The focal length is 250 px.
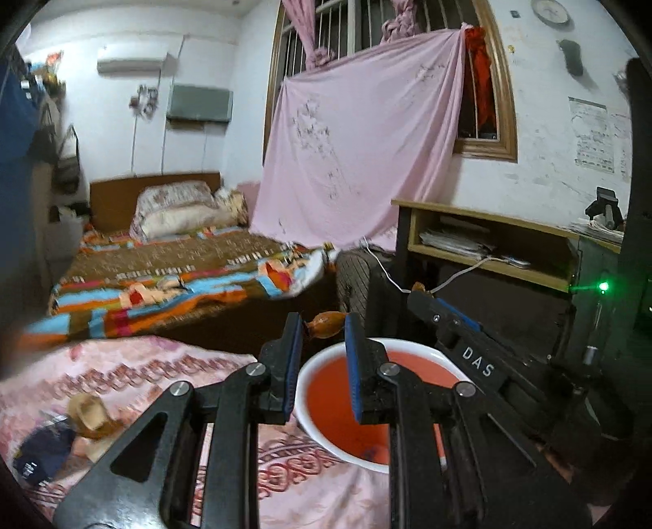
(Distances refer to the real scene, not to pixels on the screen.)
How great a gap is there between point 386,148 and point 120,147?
7.727 feet

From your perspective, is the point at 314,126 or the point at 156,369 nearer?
the point at 156,369

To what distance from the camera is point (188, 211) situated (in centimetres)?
176.0

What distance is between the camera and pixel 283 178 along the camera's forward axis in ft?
5.379

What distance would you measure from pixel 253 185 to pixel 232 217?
0.330 meters

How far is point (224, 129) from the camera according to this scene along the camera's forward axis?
2300 millimetres

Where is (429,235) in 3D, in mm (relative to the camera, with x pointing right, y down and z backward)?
(312, -86, -707)

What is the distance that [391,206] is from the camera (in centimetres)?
109.5

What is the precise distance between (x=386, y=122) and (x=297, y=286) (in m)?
0.888

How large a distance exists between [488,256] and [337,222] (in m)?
0.903

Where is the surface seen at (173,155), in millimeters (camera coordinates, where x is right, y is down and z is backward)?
(-1525, -1088, -2009)

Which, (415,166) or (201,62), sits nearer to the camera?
(415,166)

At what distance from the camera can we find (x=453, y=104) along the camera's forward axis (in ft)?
2.601

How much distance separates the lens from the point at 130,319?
0.493 metres

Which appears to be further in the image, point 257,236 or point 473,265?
point 257,236

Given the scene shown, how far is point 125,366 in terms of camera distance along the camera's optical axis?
21.7 centimetres

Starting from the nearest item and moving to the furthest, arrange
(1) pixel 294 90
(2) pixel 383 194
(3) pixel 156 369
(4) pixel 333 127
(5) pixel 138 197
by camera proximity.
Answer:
1. (3) pixel 156 369
2. (2) pixel 383 194
3. (4) pixel 333 127
4. (1) pixel 294 90
5. (5) pixel 138 197

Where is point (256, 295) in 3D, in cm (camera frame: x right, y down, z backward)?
(-21.0, 9.5, -73.5)

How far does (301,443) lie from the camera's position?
0.616 ft

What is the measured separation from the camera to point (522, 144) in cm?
65.3

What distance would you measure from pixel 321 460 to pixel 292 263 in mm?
929

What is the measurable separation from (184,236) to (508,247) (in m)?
1.913

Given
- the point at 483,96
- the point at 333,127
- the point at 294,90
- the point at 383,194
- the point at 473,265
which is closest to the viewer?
the point at 473,265
